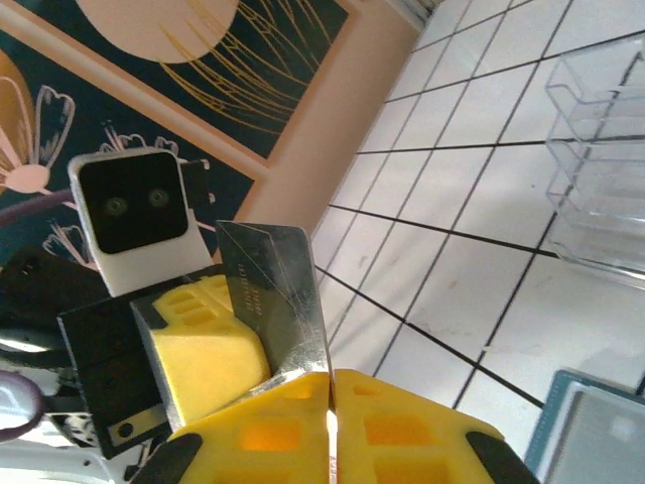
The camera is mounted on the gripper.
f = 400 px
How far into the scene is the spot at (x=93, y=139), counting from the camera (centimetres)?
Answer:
59.7 cm
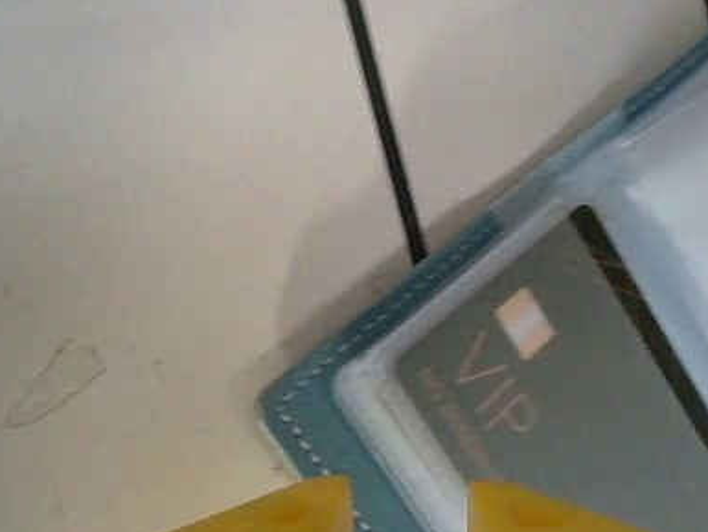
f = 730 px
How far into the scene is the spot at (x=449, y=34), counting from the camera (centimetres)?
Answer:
14.5 cm
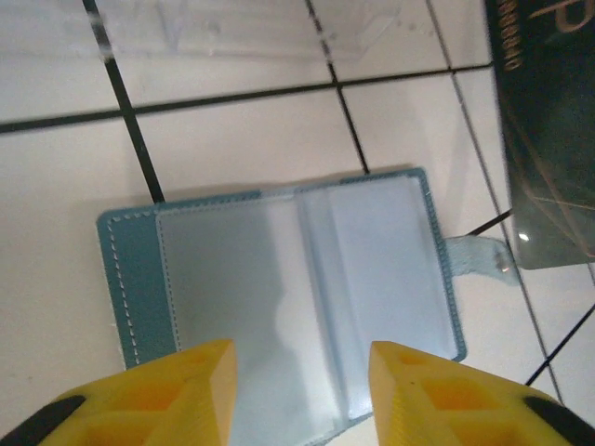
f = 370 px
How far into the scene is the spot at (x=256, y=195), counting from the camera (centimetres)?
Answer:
14.6 cm
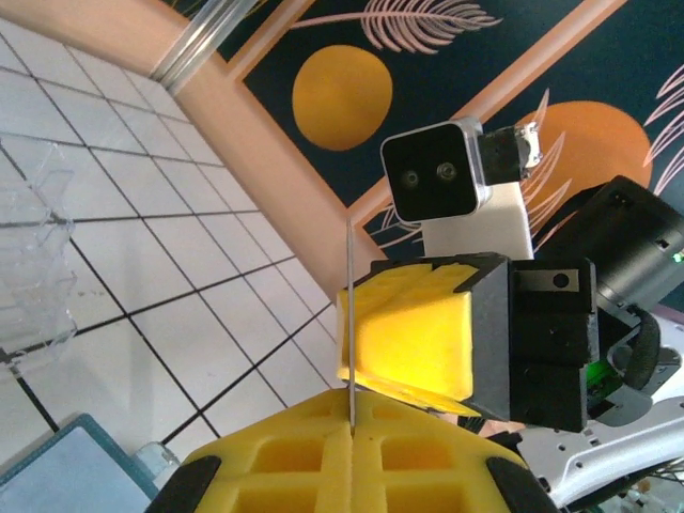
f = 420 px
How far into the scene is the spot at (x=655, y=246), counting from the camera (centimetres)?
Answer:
20.7 cm
